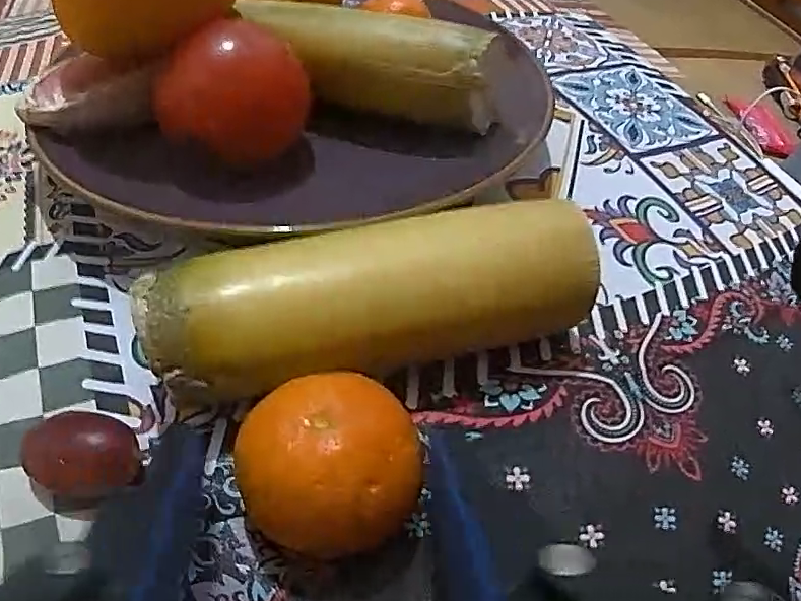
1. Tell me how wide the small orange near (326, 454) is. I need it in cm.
about 3 cm
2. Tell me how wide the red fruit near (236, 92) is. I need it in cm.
about 5 cm
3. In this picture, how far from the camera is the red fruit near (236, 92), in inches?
about 7 in
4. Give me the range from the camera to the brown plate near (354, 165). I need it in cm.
about 20 cm
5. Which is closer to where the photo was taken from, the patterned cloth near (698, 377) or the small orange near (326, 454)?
the small orange
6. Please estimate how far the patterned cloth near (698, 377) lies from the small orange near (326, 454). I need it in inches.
about 5 in
